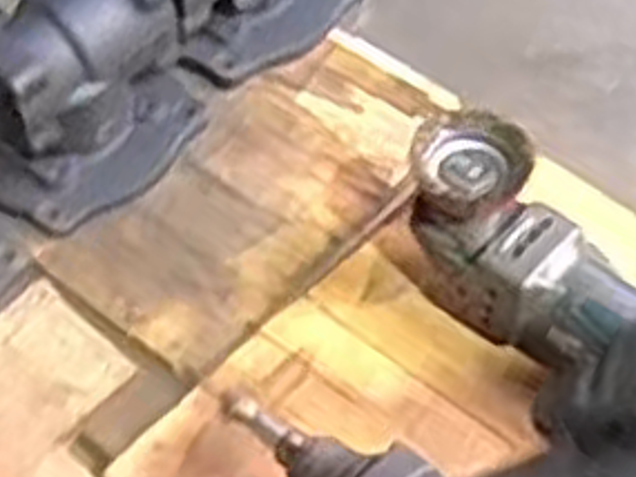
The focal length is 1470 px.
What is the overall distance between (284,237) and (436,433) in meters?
0.165

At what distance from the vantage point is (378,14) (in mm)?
1178

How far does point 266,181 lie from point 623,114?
0.336 metres

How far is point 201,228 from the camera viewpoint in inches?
36.25

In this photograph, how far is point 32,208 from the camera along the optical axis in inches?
36.29

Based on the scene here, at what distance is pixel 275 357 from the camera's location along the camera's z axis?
867 millimetres

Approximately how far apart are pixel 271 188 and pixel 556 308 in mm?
216

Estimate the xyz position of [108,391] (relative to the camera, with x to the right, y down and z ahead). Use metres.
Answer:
(-0.122, 0.089, 0.849)

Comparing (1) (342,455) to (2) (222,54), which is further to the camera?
(2) (222,54)

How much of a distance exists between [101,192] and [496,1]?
0.424 metres

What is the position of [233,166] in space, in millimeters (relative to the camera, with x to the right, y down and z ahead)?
(-55, -47, 952)

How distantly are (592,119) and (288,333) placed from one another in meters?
0.375

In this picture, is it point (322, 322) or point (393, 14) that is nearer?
point (322, 322)

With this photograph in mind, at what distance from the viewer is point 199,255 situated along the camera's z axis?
908 millimetres

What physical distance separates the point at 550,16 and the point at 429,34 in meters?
0.104

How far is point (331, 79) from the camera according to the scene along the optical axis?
0.996m

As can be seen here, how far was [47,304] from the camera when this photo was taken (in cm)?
88.5

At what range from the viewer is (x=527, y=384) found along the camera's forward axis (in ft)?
2.806

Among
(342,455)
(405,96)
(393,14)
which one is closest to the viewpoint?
(342,455)

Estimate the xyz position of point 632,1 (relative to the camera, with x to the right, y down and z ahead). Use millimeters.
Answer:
(256, -194, 1211)

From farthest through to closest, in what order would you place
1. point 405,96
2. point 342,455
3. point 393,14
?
point 393,14 → point 405,96 → point 342,455

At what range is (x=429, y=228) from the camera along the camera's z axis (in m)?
0.845
